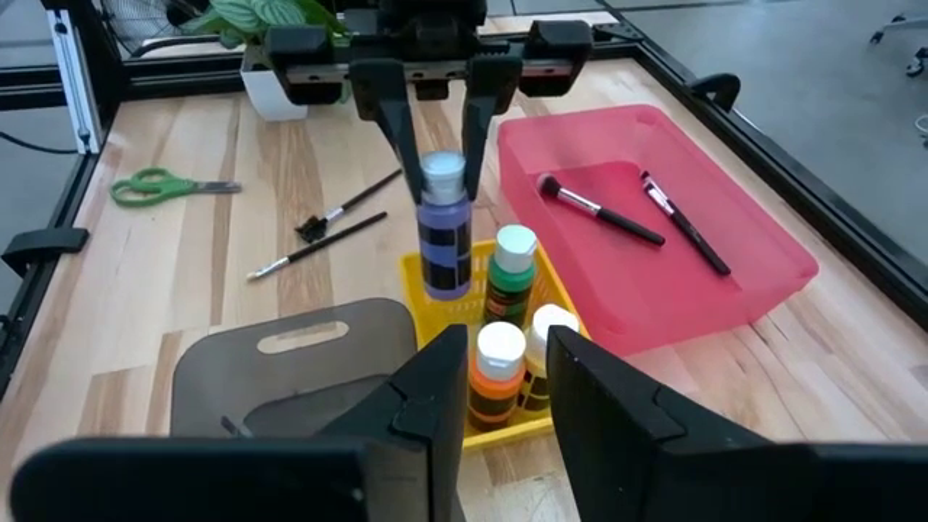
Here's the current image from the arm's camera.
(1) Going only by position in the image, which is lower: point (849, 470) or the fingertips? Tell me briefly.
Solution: In the image, point (849, 470) appears lower than the fingertips.
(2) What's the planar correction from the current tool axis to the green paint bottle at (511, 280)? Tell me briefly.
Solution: You'd move 2.1cm to the right and 7.1cm down.
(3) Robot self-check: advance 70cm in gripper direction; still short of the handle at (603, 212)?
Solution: Nope
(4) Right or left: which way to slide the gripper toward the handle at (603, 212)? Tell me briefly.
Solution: Right!
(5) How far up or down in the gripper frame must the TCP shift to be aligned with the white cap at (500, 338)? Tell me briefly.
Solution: Move 7.7cm down.
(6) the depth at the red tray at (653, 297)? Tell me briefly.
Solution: Somewhere near 42.0cm.
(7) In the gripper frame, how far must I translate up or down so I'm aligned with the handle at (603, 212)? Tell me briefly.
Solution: It's 6.4cm down in the gripper's frame.
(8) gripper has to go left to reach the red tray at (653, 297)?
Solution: Nope
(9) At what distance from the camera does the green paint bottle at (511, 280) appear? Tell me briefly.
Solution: About 32.6cm from the camera.
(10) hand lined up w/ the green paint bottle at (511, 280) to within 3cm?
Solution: Nope
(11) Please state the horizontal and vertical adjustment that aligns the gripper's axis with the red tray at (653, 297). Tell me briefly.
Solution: You'd move 15.7cm to the right and 12.2cm down.
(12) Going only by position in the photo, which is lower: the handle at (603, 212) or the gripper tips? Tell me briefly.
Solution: The gripper tips are lower in the photo.
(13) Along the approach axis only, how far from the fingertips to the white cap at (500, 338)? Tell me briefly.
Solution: The white cap at (500, 338): 13.6cm.
